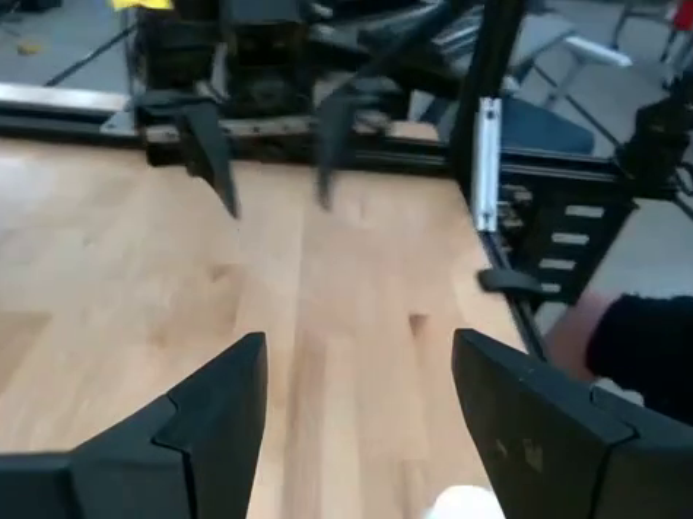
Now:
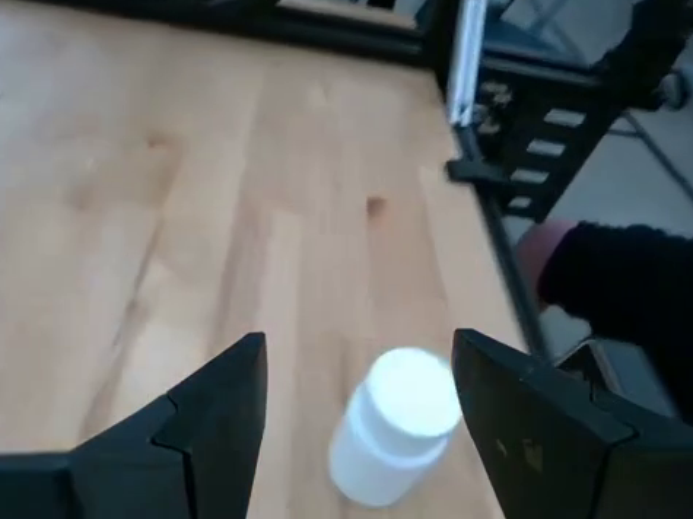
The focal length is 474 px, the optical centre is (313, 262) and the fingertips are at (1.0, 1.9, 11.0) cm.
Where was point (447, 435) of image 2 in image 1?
out of view
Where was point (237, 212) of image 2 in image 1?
[295, 338]
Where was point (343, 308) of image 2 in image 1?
[397, 427]
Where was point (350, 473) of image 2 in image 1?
out of view
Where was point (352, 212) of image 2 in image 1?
[396, 329]
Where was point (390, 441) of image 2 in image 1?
out of view
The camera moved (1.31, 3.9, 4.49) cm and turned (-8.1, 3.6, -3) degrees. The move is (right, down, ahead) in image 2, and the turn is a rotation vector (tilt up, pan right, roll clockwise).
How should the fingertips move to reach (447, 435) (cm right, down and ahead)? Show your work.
Same point in image 1: out of view, so can't triangulate
Depth ≈ 16.7 cm
Right of the camera = (x - centre x) × depth / focal length = (447 - 313) × 16.7 / 474 = 4.7 cm
Down from the camera = (y - centre y) × depth / focal length = (435 - 262) × 16.7 / 474 = 6.1 cm
From the fingertips = (right, down, depth) - fingertips = (4.7, 6.1, 16.7) - (1.0, 1.9, 11.0) = (3.7, 4.2, 5.7) cm
If I closed now, would that point be between the fingertips? no
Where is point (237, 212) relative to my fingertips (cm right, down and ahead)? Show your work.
Same point in image 1: (295, 338)
Lens distortion: small
Without the rotation = (295, 338) rotated by (8.1, -3.6, 3) degrees = (263, 269)
Shift in y = 269 - 212 = 57 px
Pixels from centre = 269 - 262 = 7 px
Depth = (focal length × move down - pixels from centre × move ahead) / shift = (474 × 3.9 - 7 × 4.49) / 57 = (1848.6 - 31.43) / 57 = 1817.17 / 57 = 31.9 cm
Right of the camera = (x - centre x) × depth / focal length = (237 - 313) × 31.9 / 474 = -5.1 cm
Down from the camera = (y - centre y) × depth / focal length = (212 - 262) × 31.9 / 474 = -3.4 cm
From the fingertips = (right, down, depth) - fingertips = (-5.1, -3.4, 31.9) - (1.0, 1.9, 11.0) = (-6.1, -5.3, 20.9) cm
If I closed now, would that point be between the fingertips? no
